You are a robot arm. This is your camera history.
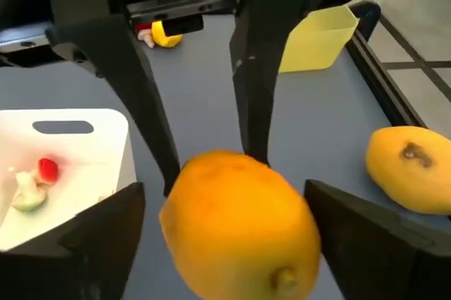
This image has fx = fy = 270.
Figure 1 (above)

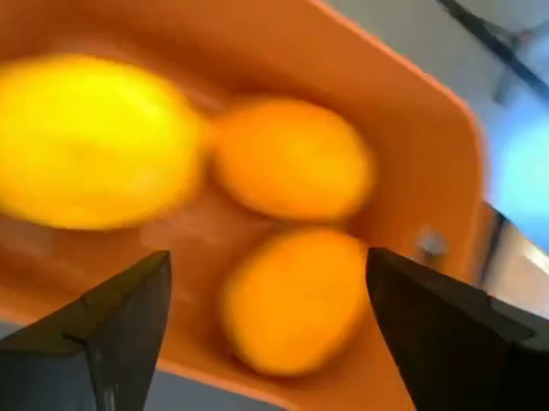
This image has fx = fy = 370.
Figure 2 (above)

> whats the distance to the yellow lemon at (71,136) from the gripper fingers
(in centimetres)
7.8
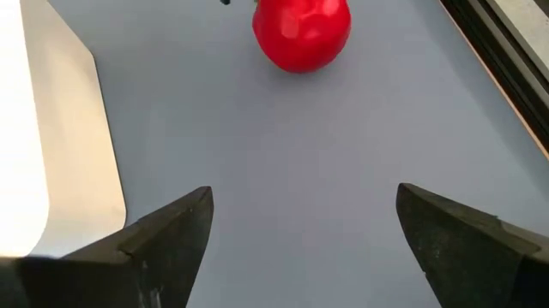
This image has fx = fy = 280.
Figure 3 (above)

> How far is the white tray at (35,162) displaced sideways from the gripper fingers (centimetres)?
left: 12.2
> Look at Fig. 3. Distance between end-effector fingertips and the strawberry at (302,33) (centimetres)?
12.0
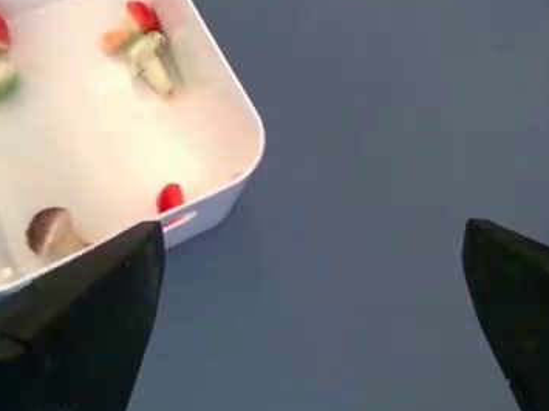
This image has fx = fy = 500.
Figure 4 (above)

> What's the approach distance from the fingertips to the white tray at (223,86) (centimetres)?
14.3
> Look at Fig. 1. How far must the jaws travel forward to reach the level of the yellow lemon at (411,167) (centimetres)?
11.4
